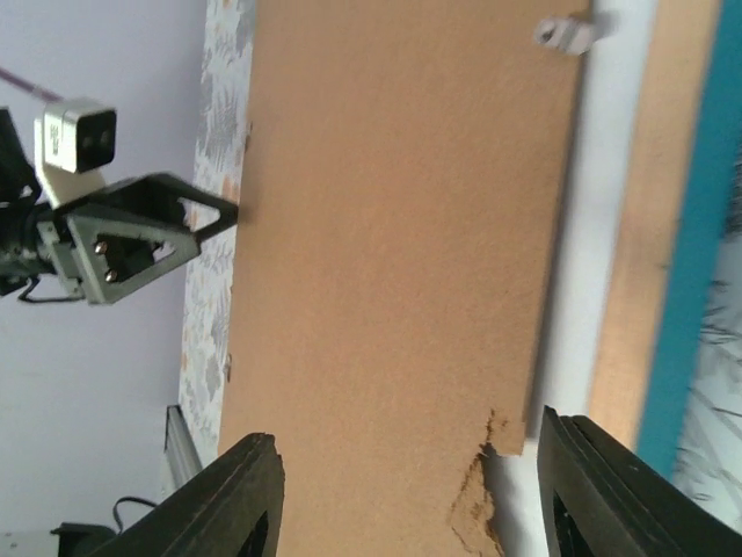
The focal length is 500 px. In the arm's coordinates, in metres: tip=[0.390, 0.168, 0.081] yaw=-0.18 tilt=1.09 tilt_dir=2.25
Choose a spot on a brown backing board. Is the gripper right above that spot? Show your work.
Brown backing board: pixel (682, 35)
Spot straight below the gripper: (618, 433)
Error right in the picture ≈ 0.035 m
Error up in the picture ≈ 0.090 m
Picture right, in the arm's axes = (cos(yaw), sin(yaw)) = (cos(-0.18), sin(-0.18)) = (0.984, -0.179)
Picture up, in the arm's axes = (-sin(yaw), cos(yaw)) = (0.179, 0.984)
Move = error right · picture right + error up · picture up = 0.035 · (0.984, -0.179) + 0.090 · (0.179, 0.984) = (0.051, 0.082) m
New position = tip + move = (0.390, 0.168) + (0.051, 0.082) = (0.441, 0.250) m
Length of the move = √(0.051² + 0.082²) = 0.097 m
Lined up (within 0.02 m)? 0.097 ≥ 0.02, so no
